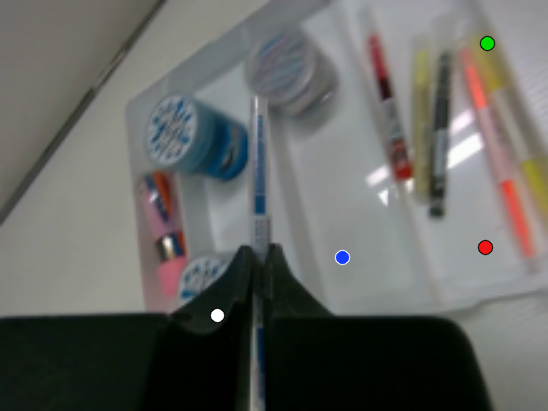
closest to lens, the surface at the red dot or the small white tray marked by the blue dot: the surface at the red dot
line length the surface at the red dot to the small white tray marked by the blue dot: 0.09 m
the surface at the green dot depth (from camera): 0.22 m
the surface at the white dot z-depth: 0.07 m
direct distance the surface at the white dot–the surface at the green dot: 0.25 m
